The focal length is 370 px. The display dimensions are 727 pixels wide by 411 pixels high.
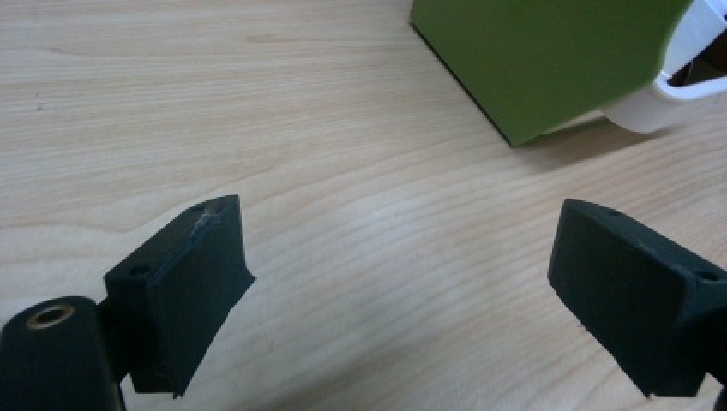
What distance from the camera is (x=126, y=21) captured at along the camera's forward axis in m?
0.196

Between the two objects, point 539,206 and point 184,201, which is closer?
point 184,201

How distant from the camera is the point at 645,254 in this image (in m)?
0.067

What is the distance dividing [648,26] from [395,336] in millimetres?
138

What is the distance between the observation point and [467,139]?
0.194 meters

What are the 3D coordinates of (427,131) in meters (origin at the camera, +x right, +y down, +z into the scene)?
(0.033, -0.039, 0.192)

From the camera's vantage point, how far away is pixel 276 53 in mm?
204

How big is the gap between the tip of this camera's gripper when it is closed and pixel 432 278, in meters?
0.041

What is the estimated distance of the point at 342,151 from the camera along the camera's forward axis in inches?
6.79

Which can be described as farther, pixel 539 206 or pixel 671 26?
pixel 539 206

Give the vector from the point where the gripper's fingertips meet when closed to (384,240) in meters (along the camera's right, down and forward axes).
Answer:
(-0.001, 0.007, 0.037)

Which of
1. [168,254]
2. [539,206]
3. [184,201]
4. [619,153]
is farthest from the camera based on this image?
[619,153]

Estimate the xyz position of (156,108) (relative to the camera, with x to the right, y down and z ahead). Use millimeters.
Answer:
(-93, -44, 166)

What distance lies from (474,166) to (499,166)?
0.014m

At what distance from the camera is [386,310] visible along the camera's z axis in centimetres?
13.4

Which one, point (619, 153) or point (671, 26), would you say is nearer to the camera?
point (671, 26)

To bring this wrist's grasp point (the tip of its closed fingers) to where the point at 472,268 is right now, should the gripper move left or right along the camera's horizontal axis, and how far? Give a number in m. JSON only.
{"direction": "right", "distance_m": 0.035}

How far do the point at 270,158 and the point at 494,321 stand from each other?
0.113 meters

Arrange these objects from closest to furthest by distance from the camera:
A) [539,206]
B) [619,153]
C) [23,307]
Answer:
1. [23,307]
2. [539,206]
3. [619,153]

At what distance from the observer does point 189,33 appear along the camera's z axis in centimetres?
20.0

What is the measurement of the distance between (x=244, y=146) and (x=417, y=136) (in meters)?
0.084

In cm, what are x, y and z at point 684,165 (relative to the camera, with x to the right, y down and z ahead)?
(19.0, -2.4, 21.9)

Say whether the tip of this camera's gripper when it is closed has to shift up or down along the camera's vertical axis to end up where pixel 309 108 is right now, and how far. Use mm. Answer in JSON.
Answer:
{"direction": "up", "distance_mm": 56}

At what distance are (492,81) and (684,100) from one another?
0.081 metres

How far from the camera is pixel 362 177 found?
0.166 metres

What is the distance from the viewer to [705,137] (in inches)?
9.47
